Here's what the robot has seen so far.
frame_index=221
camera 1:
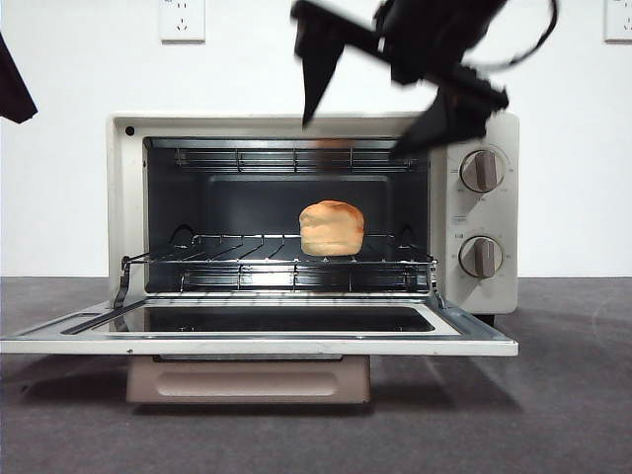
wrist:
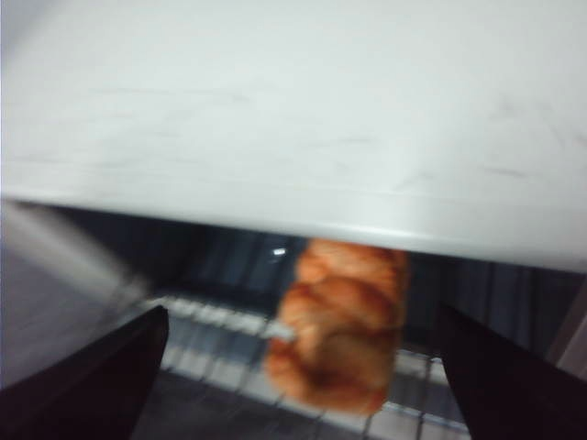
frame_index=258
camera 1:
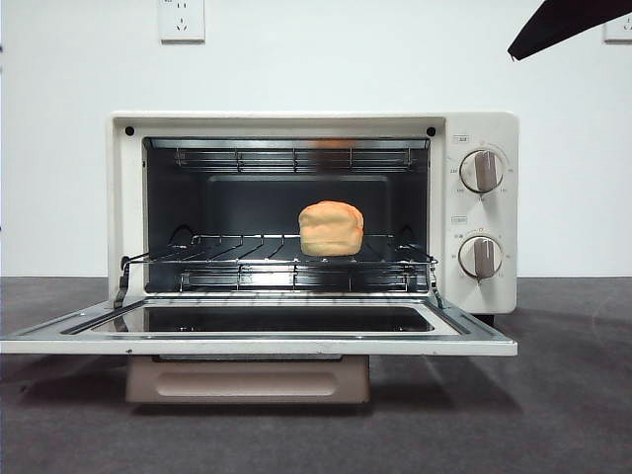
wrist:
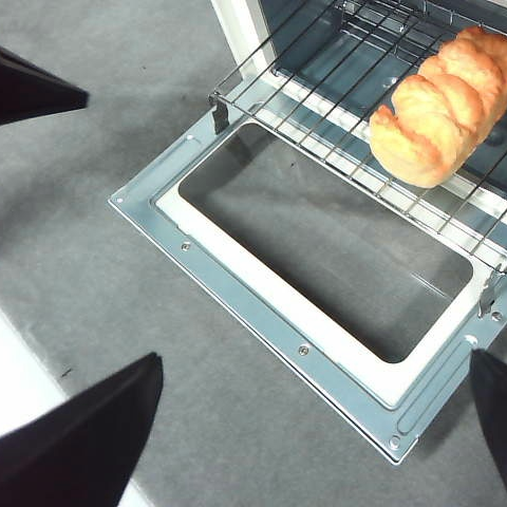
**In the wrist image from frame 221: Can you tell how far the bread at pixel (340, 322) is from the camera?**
It's about 17.4 centimetres away.

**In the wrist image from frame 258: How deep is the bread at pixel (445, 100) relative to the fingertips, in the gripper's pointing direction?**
16.8 centimetres from the fingertips.

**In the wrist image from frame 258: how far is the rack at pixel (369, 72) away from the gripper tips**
approx 36.7 centimetres

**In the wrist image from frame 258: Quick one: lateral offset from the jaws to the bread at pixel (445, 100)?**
Looks like 7.0 centimetres right.

